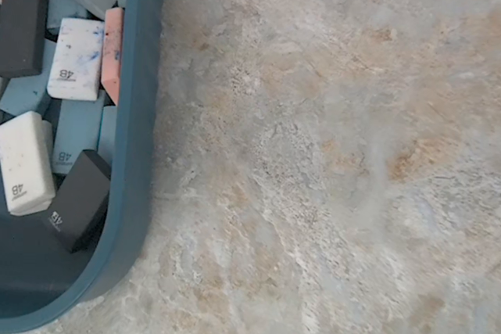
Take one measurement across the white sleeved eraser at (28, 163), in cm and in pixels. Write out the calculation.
Real span ~ 4.8 cm
Edges: (20, 115), (37, 211)
Apparent span = sqrt((37 - 20)**2 + (211 - 115)**2) = 97 px
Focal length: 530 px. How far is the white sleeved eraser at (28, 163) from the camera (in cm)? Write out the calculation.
Distance = focal length * real span / apparent span = 530 * 4.8 / 97 = 26.2 cm
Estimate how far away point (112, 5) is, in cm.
28.9
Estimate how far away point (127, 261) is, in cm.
24.2
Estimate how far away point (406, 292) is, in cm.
23.5
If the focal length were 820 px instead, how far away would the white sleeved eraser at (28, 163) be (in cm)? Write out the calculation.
Distance = focal length * real span / apparent span = 820 * 4.8 / 97 = 40.6 cm
